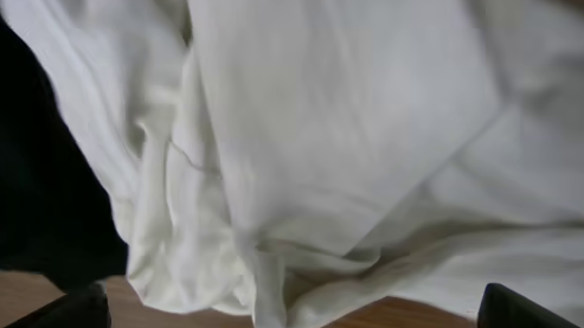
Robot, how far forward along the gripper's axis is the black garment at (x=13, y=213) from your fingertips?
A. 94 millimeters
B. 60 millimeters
B
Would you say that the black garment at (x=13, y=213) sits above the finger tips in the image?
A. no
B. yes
B
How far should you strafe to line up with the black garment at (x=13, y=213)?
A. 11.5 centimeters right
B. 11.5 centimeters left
B
